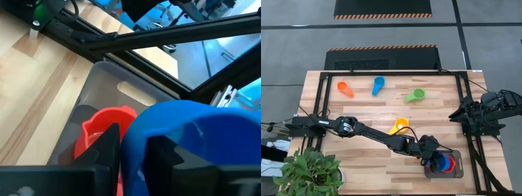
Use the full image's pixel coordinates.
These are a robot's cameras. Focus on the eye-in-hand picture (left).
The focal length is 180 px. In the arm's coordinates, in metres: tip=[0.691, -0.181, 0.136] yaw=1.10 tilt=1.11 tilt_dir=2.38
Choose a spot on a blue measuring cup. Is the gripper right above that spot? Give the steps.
Blue measuring cup: pixel (203, 142)
Going straight down, the gripper lands at: (128, 130)
Error right in the image ≈ 0.053 m
Error up in the image ≈ -0.001 m
Image right, in the arm's axes = (cos(yaw), sin(yaw)) = (cos(1.10), sin(1.10)) = (0.454, 0.891)
Image up, in the arm's axes = (-sin(yaw), cos(yaw)) = (-0.891, 0.454)
Move = error right × image right + error up × image up = 0.053 × (0.454, 0.891) + (-0.001) × (-0.891, 0.454) = (0.025, 0.047) m
Goal = tip + move = (0.691, -0.181) + (0.025, 0.047) = (0.716, -0.134) m
Distance to move = √(0.025² + 0.047²) = 0.053 m
Lined up (within 0.02 m)? 0.053 ≥ 0.02, so no
